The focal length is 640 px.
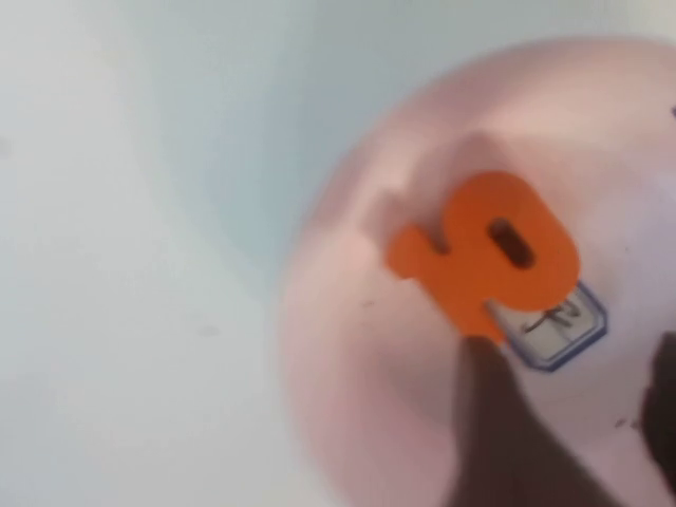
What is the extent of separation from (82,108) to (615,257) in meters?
0.164

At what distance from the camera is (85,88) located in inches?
7.73

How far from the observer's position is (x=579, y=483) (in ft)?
0.234

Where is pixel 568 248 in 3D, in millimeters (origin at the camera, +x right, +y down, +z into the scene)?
(68, -3, 183)

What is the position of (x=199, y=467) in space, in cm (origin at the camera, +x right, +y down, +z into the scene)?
(-4.4, 6.9, 21.5)

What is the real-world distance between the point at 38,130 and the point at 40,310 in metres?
0.058

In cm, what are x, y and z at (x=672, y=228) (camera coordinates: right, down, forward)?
(9.6, -0.9, 18.0)

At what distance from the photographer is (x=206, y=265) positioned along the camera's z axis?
20.1 cm

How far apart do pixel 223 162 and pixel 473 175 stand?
0.075 m

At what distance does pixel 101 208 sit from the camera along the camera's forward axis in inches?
7.96

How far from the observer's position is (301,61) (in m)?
0.186

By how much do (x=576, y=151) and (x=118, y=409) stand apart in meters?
0.164

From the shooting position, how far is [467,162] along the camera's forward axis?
0.608 feet

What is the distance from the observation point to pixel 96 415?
0.215 m

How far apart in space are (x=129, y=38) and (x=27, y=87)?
0.119 ft

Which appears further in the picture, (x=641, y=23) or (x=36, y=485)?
(x=36, y=485)

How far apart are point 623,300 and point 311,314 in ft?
0.298

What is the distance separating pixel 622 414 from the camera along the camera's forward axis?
0.624ft

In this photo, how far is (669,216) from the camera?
0.179 m
